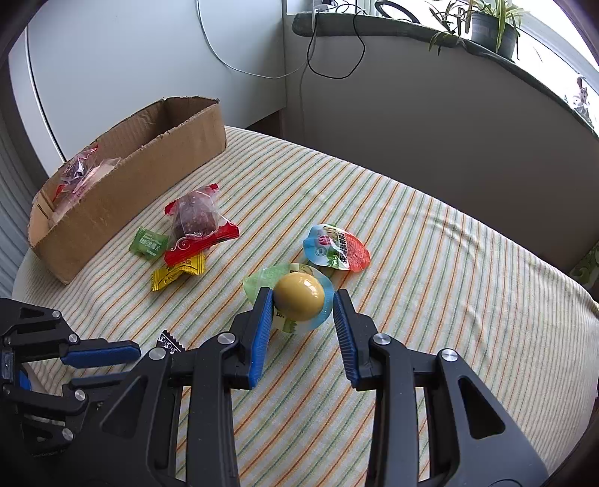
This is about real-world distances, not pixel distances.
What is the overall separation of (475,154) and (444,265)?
45.7 centimetres

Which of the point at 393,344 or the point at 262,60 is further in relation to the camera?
the point at 262,60

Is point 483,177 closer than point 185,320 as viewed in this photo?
No

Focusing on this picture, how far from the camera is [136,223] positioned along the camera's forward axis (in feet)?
0.616

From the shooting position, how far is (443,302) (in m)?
0.137

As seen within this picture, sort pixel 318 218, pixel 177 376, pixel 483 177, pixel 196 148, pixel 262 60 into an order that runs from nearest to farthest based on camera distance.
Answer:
pixel 177 376
pixel 318 218
pixel 196 148
pixel 483 177
pixel 262 60

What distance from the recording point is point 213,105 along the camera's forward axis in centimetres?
20.3

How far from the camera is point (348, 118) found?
559 millimetres

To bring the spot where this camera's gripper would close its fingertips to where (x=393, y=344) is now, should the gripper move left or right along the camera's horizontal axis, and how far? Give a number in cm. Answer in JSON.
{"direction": "right", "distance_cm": 3.2}

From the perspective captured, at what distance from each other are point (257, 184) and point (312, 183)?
5.2 centimetres

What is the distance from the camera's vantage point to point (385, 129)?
52.1 cm

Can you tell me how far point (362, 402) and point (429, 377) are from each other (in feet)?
0.200

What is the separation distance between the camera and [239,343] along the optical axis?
0.248 ft

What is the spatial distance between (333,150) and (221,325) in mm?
638

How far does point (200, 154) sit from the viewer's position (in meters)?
0.226

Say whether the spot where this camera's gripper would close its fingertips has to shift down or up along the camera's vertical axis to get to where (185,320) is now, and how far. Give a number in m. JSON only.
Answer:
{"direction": "down", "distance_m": 0.020}

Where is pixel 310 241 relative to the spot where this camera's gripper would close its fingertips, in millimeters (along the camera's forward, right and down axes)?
(21, 5, -33)

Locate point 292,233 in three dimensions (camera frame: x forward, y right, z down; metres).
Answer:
(0.177, -0.006, -0.002)

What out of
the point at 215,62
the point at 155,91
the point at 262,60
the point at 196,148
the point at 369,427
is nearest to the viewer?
the point at 369,427

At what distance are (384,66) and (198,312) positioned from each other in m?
0.589

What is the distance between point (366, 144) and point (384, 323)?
0.562 m

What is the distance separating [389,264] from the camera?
0.158 meters

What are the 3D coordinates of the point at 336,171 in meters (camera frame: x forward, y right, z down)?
(0.224, 0.035, -0.065)

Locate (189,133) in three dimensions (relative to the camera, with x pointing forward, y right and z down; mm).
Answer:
(196, -112, -103)

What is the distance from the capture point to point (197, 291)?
0.481 ft

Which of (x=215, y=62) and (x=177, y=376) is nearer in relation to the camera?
(x=177, y=376)

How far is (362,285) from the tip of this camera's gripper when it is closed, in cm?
4.5
